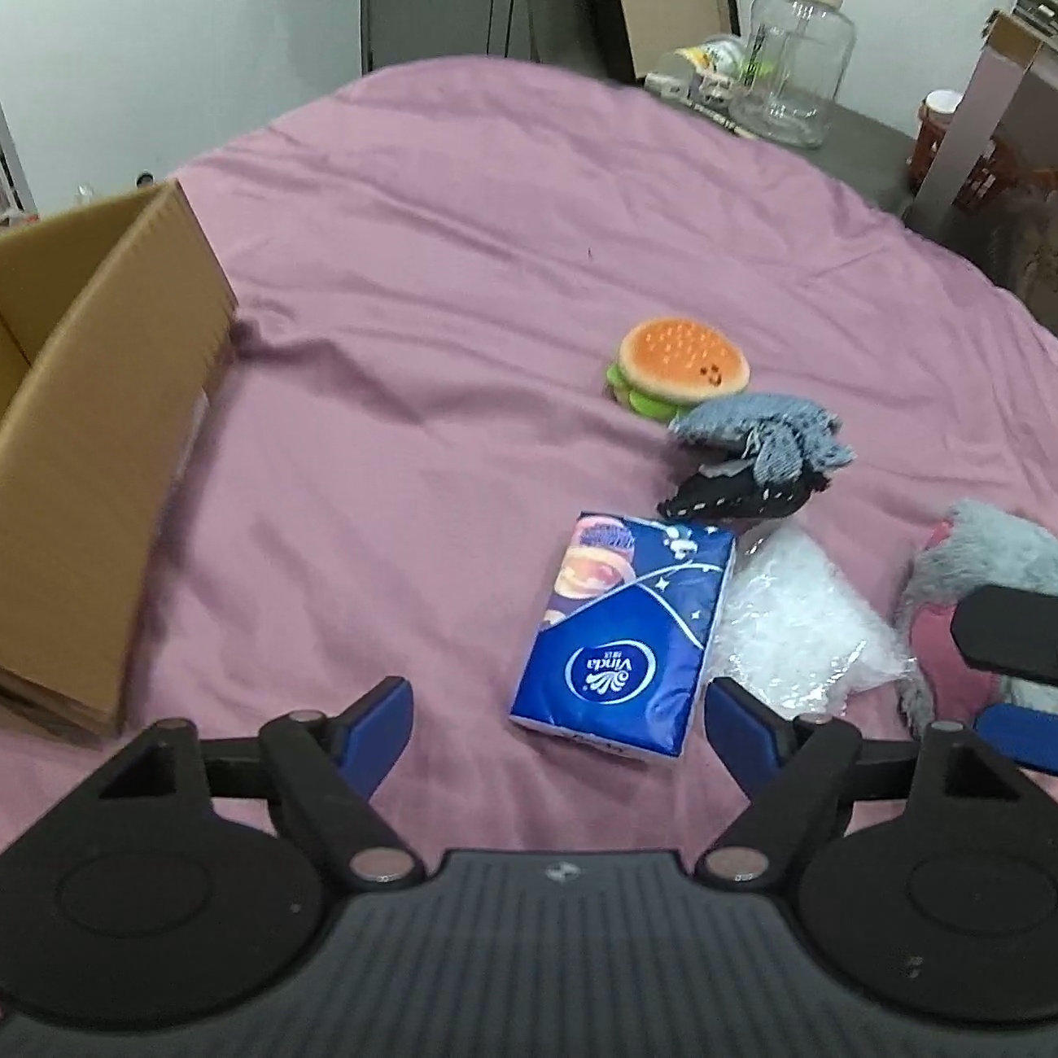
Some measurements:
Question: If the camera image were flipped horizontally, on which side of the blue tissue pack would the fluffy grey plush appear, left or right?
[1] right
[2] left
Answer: 2

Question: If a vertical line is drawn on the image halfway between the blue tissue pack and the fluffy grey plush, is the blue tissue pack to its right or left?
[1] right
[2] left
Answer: 2

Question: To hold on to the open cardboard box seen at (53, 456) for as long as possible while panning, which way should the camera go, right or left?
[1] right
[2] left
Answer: 2

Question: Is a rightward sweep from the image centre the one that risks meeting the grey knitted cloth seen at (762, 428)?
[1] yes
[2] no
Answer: 1

